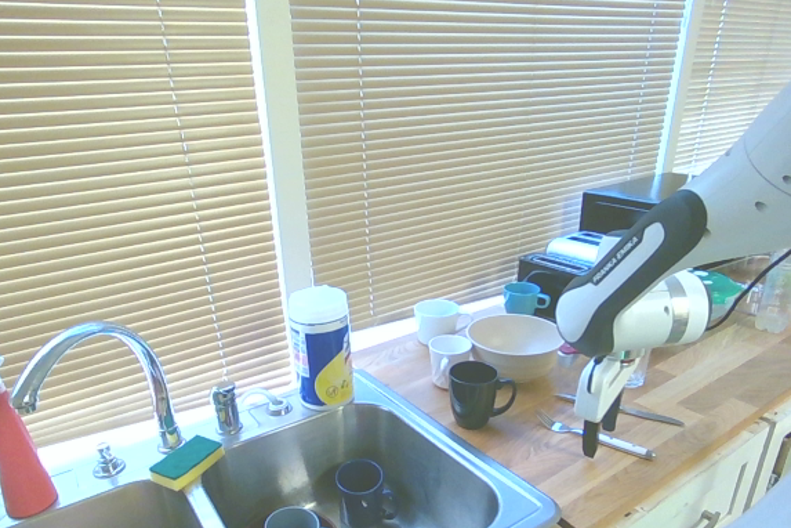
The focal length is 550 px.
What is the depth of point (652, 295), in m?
0.645
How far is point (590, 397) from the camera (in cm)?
75.6
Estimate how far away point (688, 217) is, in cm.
50.2
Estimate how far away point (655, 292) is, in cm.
64.6
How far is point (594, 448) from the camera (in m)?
0.834
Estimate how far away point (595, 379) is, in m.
0.749
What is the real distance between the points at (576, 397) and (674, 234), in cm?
31.7
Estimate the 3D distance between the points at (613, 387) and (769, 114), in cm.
44.1
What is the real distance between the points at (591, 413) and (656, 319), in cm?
17.8
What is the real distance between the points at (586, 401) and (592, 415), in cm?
2.1
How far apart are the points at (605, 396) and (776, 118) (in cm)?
42.6
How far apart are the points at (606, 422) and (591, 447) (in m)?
0.091
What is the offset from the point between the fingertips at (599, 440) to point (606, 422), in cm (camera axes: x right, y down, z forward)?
2.2, -2.5, 2.3
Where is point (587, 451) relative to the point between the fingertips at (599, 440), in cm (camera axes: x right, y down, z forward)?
-3.5, 1.0, -3.5
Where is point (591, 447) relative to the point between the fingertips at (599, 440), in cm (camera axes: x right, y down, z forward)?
-3.3, 0.1, -4.4
